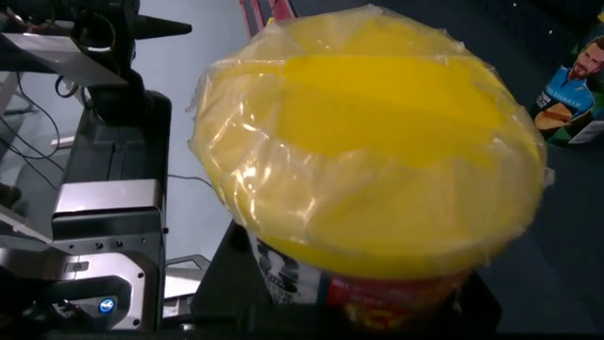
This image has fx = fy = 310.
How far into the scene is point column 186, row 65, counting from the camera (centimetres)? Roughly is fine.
That's 167 cm.
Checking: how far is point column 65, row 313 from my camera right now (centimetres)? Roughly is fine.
It's about 39 cm away.
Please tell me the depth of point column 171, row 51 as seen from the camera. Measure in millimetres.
The depth is 1740 mm.
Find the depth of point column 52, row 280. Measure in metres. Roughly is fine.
It's roughly 0.39 m from the lens.
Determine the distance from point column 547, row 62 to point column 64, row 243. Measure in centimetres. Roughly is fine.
approx 65 cm
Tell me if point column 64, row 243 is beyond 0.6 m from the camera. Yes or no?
no
